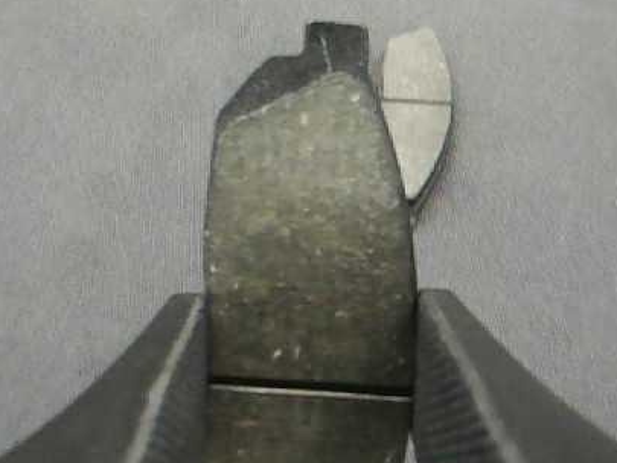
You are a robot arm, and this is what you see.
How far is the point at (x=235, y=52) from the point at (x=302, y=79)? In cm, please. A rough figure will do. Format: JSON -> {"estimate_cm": 28}
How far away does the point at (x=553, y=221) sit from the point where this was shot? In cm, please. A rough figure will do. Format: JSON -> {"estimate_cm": 32}
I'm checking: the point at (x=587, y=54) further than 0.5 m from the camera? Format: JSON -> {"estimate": false}
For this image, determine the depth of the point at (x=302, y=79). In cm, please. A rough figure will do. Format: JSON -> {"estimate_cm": 11}
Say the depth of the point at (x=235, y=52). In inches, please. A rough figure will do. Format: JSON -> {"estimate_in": 15}
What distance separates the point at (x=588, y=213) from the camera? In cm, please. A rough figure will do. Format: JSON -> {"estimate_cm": 32}
